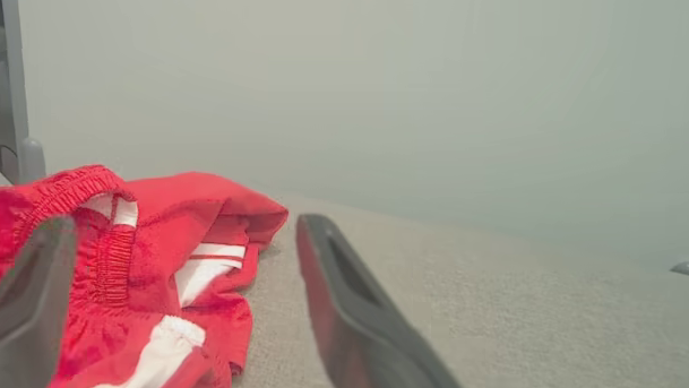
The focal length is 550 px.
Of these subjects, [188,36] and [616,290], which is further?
[188,36]

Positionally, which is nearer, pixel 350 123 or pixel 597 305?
pixel 597 305

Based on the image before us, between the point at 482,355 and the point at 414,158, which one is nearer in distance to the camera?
the point at 482,355

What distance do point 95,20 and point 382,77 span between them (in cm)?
40.1

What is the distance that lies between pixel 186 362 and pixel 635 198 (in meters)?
0.714

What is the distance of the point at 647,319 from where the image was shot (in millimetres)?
447

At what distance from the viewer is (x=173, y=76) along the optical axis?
75.6 centimetres

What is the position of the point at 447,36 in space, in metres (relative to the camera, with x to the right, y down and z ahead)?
(0.119, -0.189, 0.720)

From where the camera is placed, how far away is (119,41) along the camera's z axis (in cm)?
73.6

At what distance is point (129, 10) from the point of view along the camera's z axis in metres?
0.717

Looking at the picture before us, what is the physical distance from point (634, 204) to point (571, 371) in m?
0.492

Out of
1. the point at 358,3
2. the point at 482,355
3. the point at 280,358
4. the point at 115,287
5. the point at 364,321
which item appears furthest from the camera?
the point at 358,3

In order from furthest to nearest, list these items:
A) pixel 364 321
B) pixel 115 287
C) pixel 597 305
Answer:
1. pixel 597 305
2. pixel 115 287
3. pixel 364 321

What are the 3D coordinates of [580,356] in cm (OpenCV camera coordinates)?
(14.1, 10.1, 38.7)

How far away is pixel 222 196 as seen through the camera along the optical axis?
0.358 metres

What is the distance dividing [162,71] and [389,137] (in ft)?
1.068

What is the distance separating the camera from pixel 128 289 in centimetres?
28.9

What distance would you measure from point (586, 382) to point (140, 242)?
27.2 centimetres

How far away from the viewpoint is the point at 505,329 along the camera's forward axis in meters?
0.397

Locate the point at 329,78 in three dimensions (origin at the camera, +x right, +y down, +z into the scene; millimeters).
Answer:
(-21, -151, 749)

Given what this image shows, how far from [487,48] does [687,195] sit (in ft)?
1.009

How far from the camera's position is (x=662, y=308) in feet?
1.526

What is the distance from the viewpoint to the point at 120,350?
220 millimetres
